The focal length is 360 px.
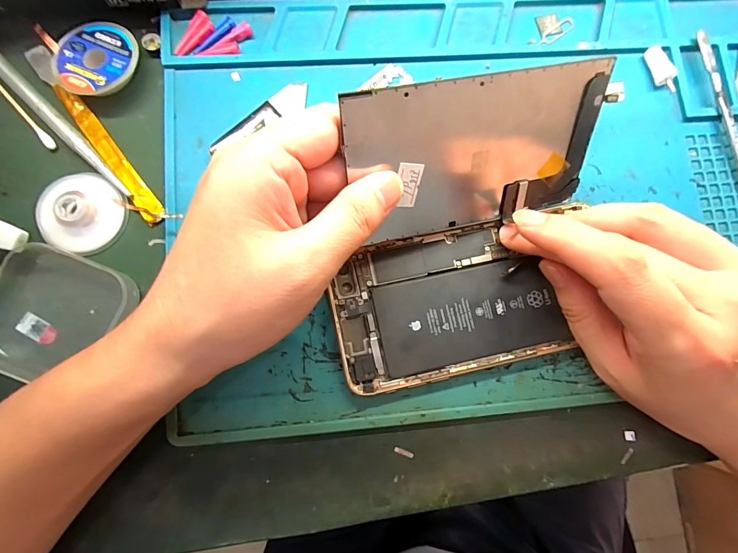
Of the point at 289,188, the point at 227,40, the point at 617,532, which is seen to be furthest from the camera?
the point at 617,532

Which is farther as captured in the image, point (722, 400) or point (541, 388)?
point (541, 388)

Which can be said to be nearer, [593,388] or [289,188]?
[289,188]

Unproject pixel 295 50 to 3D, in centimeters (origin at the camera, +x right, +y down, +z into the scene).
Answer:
(-4.3, -13.2, 21.2)

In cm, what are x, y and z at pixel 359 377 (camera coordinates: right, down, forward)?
(-0.5, 5.2, 18.6)

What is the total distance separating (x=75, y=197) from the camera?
7.34 inches

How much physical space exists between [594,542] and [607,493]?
5.6 centimetres

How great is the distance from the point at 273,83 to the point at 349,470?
0.217 m

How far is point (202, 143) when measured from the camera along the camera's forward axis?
0.666ft

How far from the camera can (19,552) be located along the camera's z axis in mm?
140

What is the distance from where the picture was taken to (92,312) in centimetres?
18.8

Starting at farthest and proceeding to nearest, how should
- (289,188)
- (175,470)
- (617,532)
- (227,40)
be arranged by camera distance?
1. (617,532)
2. (227,40)
3. (175,470)
4. (289,188)

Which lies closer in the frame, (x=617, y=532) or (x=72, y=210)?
(x=72, y=210)

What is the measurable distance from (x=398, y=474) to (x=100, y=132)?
0.246 meters

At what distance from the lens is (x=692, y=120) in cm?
22.3

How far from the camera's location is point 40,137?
197mm

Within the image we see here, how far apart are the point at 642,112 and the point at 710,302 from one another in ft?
0.475

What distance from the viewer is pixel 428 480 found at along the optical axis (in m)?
0.187

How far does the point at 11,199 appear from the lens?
188 mm

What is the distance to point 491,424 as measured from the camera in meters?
0.195

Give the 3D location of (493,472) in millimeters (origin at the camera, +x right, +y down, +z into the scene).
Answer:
(65, 102, 189)

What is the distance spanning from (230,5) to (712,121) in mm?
297

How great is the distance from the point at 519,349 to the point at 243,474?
0.516 ft
